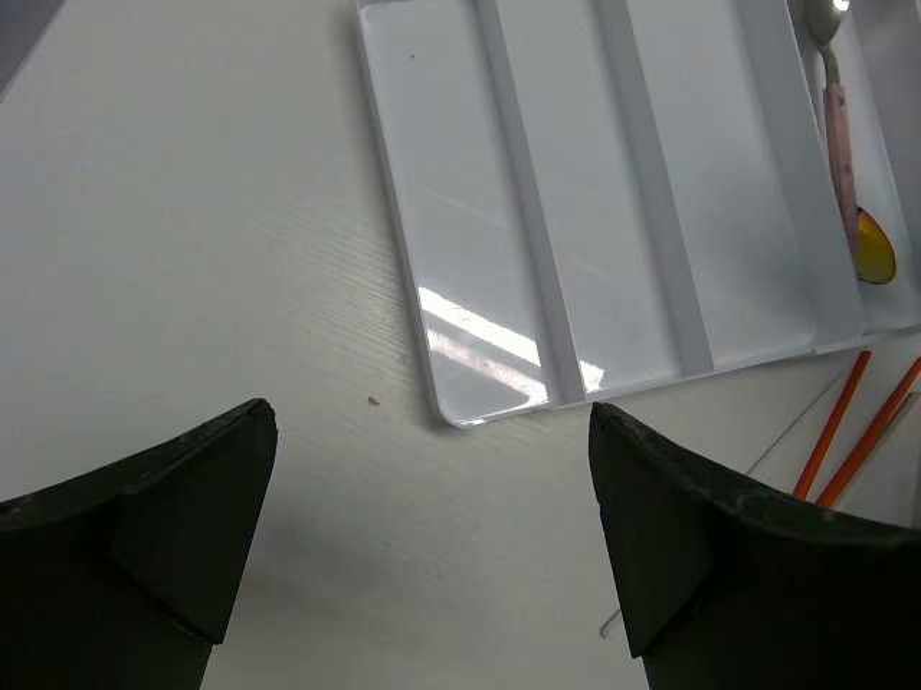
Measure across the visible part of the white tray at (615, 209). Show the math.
Physical span ≈ 26.9 cm
Opposite edges: (395, 217), (818, 130)
Span in pixels = √((818 - 395)² + (217 - 130)²) = 432 px
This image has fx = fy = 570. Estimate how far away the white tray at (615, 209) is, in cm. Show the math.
Distance = focal length × physical span / span in pixels = 570 × 26.9 / 432 = 35.5 cm
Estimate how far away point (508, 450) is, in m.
0.330
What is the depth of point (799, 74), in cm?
35.0
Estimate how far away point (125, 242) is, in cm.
30.6
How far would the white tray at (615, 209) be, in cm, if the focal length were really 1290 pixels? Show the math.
Distance = focal length × physical span / span in pixels = 1290 × 26.9 / 432 = 80.3 cm
